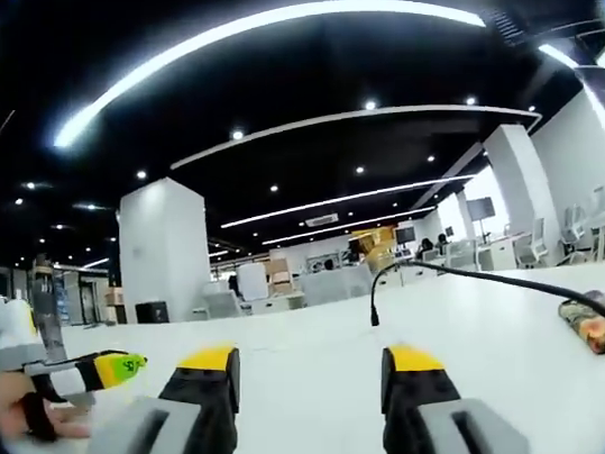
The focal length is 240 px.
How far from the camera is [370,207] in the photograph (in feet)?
17.66

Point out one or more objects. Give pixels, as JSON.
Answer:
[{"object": "phone", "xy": [595, 320]}]

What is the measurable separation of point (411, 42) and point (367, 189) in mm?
3853

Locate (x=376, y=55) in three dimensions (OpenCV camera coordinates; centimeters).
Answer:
(77.7, -185.2, 196.7)

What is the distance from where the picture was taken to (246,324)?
86.3 cm

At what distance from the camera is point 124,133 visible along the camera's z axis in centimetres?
223.7

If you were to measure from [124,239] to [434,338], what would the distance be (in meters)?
3.67

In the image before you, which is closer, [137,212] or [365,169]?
[137,212]

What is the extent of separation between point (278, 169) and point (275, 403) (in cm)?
405.0

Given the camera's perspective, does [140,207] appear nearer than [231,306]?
No

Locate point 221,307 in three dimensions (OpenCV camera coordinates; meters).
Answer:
(-0.898, 0.882, 2.410)

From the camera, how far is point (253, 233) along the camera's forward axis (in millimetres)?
5351

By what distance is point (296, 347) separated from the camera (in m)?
0.42

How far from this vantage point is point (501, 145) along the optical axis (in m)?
2.78

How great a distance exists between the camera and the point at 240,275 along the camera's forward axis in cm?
245.6

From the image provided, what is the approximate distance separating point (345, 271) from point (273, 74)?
2.11 meters

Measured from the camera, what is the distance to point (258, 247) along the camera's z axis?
5353 millimetres

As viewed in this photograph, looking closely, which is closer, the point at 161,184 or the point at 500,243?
the point at 500,243
